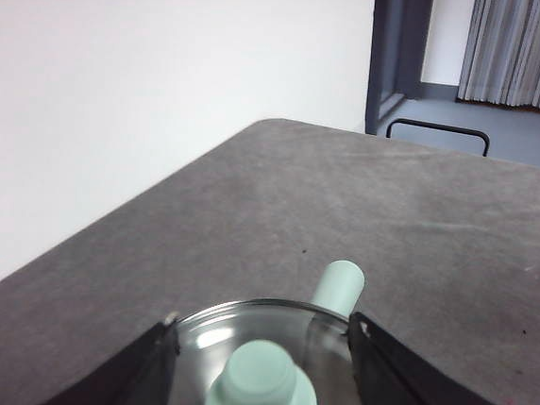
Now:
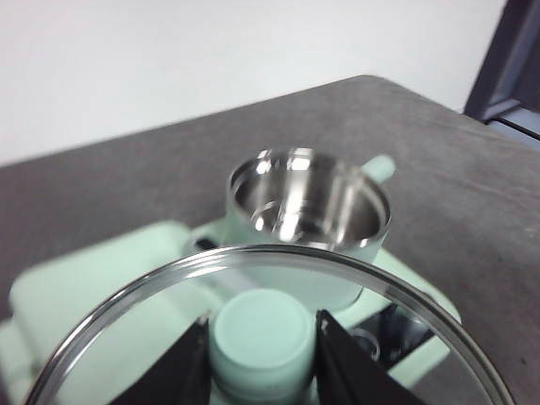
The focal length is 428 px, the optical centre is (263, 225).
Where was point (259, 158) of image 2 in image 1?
hidden
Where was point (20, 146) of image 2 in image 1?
out of view
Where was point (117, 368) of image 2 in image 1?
out of view
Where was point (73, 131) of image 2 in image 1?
out of view
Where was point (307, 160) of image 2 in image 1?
[227, 324]
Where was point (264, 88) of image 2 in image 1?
[144, 175]
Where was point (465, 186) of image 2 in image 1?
[429, 231]
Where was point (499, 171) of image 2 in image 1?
[454, 196]
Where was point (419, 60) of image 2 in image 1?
[311, 88]
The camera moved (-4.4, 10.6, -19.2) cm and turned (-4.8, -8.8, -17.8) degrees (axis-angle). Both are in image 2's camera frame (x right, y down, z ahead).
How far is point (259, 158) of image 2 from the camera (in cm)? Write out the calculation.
Match in image 1: hidden, so can't triangulate
Depth ~ 44.6 cm
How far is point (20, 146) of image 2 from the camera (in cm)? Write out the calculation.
Match in image 1: out of view, so can't triangulate
Depth ~ 61.9 cm
